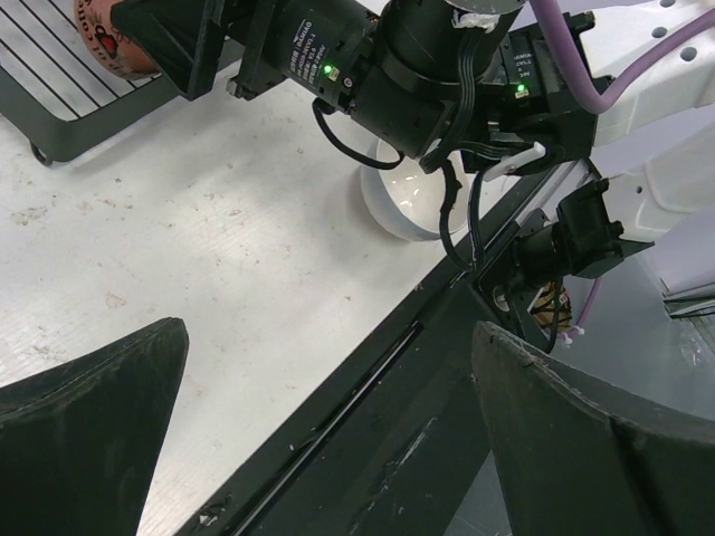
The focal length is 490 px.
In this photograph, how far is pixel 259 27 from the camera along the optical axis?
25.8 centimetres

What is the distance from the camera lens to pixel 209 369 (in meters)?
0.351

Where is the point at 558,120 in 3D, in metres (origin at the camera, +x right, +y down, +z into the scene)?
(0.109, -0.081, 0.266)

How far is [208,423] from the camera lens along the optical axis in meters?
0.338

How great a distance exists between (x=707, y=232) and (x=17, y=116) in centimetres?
87.2

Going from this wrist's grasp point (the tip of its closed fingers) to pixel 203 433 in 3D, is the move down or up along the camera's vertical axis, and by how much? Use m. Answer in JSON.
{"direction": "down", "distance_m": 0.098}

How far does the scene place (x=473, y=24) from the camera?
21.0 centimetres

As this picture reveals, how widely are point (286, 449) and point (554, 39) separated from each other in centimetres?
31.7

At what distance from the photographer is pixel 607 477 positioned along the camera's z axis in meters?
0.072

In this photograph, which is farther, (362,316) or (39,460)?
(362,316)

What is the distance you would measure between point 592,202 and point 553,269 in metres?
0.096

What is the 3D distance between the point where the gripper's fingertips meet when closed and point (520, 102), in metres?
0.187

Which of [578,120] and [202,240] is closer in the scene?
[578,120]

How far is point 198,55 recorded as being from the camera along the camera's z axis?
0.265 meters

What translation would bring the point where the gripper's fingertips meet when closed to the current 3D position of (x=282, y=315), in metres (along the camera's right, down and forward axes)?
(-0.054, 0.021, 0.250)

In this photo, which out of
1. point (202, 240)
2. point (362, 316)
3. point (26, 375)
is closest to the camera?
point (26, 375)

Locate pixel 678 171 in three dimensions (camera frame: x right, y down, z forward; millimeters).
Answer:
(270, -81, 411)

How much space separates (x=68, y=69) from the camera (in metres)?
0.365

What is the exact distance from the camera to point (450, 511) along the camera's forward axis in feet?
1.394

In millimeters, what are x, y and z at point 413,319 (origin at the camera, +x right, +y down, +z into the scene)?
(56, 52, 482)

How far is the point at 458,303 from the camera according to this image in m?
0.523

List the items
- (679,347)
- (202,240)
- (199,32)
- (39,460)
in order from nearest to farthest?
(39,460), (199,32), (202,240), (679,347)

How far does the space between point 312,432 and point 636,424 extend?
0.339 m

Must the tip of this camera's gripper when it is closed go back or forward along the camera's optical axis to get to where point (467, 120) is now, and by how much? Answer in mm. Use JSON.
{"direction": "forward", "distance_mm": 105}

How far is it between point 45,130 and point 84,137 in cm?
2.4

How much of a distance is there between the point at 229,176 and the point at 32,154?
5.68 inches

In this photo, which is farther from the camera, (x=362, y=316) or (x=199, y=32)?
(x=362, y=316)
